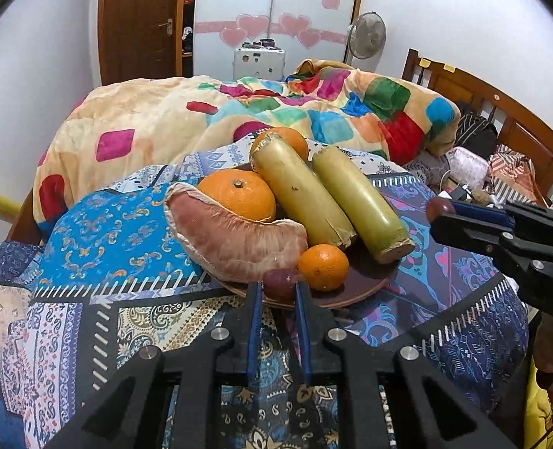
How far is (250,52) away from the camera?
4.305ft

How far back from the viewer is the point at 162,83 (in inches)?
26.89

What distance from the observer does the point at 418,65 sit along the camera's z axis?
1.13 m

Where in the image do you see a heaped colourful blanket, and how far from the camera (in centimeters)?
(241, 108), 48.7 centimeters

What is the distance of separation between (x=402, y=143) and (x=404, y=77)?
1247 mm

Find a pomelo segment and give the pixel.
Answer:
[237,243]

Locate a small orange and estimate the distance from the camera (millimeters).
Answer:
(323, 267), 146 millimeters

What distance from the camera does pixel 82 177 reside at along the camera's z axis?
0.39 meters

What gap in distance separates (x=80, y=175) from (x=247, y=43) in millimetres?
1584

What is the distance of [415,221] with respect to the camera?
24.4 cm

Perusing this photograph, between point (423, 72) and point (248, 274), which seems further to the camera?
point (423, 72)

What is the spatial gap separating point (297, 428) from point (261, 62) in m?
1.78

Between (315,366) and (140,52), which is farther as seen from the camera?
(140,52)

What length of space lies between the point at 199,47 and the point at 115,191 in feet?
5.92

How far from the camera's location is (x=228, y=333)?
76 mm

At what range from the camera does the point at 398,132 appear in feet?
1.86

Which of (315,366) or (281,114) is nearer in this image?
(315,366)

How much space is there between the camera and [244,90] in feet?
2.65

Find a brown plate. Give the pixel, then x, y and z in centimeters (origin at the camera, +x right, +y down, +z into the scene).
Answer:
(360, 285), at (6.0, 4.3, 15.8)

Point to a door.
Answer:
(137, 32)

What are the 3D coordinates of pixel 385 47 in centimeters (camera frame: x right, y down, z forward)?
(87.2, -144.2, 135.0)

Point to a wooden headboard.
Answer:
[510, 112]

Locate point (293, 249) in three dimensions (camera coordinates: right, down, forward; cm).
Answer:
(1.2, 1.7, 15.8)
